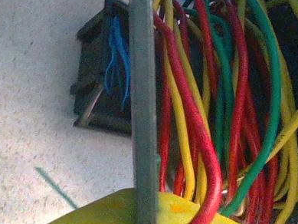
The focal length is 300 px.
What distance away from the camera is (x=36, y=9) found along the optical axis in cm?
40.9

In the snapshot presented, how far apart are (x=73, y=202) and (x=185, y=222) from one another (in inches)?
13.35

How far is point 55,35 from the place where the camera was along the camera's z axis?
42.0 cm

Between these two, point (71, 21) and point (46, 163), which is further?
point (71, 21)

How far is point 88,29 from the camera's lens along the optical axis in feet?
1.373

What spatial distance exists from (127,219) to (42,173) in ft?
1.049

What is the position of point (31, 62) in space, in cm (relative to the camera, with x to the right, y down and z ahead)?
(-15.5, -6.5, 38.6)

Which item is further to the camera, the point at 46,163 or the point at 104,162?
the point at 104,162

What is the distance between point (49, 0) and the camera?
42.7 cm

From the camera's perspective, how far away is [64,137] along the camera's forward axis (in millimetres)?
395

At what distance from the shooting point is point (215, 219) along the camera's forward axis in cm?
7.3

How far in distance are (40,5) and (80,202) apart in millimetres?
278

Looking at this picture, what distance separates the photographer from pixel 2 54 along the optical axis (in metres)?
0.363

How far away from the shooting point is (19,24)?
387 mm

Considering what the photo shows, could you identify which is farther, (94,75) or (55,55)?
(55,55)

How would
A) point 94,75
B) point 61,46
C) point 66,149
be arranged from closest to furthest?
point 94,75 < point 66,149 < point 61,46

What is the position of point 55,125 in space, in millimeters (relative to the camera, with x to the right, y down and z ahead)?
(-122, 17, 389)

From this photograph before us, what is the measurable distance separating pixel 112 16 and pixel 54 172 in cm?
21.7

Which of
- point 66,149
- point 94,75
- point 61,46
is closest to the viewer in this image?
point 94,75

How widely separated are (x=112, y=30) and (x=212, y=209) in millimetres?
367

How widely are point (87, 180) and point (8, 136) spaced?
4.68 inches

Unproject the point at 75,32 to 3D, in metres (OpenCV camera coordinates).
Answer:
(-0.112, -0.120, 0.446)

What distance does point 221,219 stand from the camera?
7.3 centimetres
